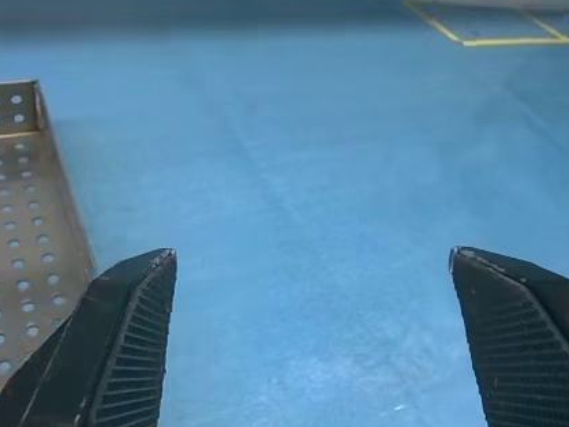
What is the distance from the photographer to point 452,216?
0.429 m

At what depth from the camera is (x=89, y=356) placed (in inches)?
2.59

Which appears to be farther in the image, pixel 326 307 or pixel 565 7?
pixel 565 7

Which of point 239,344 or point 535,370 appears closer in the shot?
point 535,370

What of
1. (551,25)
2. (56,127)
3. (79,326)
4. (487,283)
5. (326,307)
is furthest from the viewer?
(551,25)

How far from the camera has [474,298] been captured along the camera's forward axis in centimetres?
9.7

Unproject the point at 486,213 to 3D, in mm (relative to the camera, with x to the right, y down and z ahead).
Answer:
(161, 0, 443)

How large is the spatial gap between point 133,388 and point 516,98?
64.7cm

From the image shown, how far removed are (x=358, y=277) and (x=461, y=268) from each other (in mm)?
255

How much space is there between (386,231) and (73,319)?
34.2 cm

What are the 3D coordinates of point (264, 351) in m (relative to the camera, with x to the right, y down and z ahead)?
(-0.011, 0.074, 0.292)

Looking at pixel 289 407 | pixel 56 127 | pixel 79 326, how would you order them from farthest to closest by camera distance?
pixel 56 127
pixel 289 407
pixel 79 326

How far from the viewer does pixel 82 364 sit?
6.5 centimetres

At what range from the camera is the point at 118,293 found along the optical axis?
3.06 inches

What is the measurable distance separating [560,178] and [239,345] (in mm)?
370

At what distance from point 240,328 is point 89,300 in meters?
0.230

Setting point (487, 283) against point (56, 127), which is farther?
point (56, 127)

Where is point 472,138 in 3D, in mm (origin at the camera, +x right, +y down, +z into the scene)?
(183, -74, 537)

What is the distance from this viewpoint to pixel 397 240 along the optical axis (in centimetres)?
39.2

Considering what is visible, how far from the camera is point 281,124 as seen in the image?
479 mm

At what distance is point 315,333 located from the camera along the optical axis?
31.0cm

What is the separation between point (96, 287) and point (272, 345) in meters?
0.226

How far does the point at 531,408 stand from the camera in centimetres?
7.8
